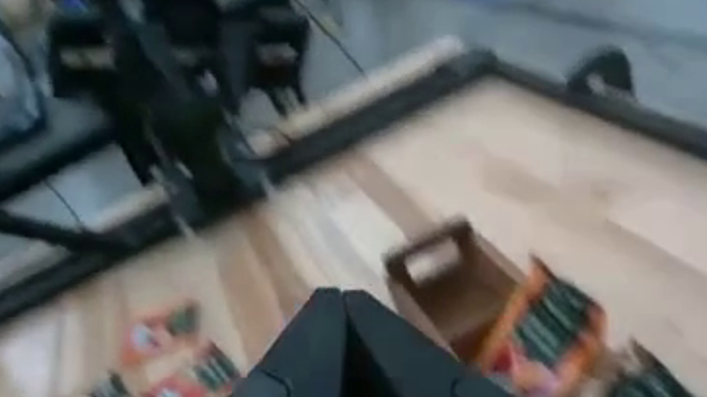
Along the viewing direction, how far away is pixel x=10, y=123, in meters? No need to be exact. 1.10m
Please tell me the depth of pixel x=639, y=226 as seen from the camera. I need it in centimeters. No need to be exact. 51cm
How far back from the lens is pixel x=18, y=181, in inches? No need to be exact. 38in
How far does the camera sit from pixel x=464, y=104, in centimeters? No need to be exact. 76cm
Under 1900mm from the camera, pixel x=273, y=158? yes
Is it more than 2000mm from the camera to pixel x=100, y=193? no
